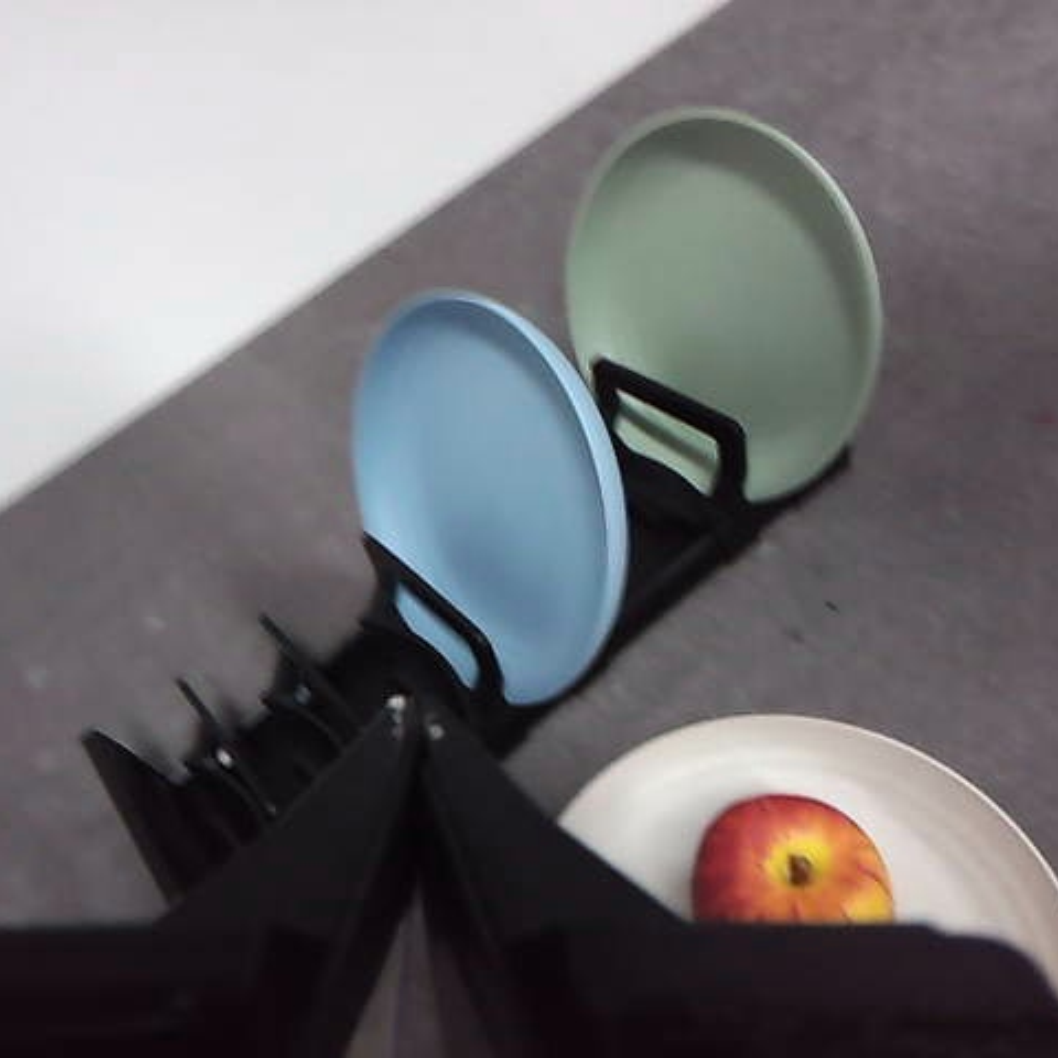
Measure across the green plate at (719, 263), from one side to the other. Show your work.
True size: about 13.9 cm
Edge pixels: (664, 379), (824, 172)
Size in the image = sqrt((824 - 664)^2 + (379 - 172)^2) = 262 px
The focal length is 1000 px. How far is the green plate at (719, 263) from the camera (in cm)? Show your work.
Distance from the camera = focal length * true size / size in the image = 1000 * 13.9 / 262 = 53.1 cm
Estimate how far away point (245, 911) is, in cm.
8.0
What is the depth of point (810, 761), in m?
0.434
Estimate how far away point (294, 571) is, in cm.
63.6
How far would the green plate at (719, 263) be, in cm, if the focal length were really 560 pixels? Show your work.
Distance from the camera = focal length * true size / size in the image = 560 * 13.9 / 262 = 29.7 cm
